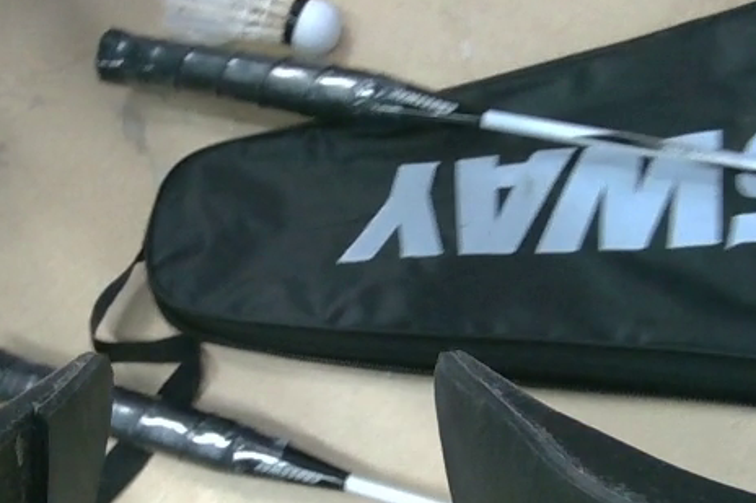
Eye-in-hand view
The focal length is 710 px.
### Which direction and how far sideways to align the fingertips with the shuttlecock at (230, 0)?
(a) right by 2.2 cm
(b) left by 2.2 cm
(b)

### Which direction and how far sideways to align the fingertips with the bag at (365, 244)?
(a) left by 4.0 cm
(b) right by 4.0 cm
(b)

### Ignoring left-right and up-down, how far ahead of the fingers along the approach axis is the shuttlecock at (230, 0)?
(a) 11.3 cm
(b) 50.4 cm
(c) 23.9 cm
(d) 5.3 cm
(c)

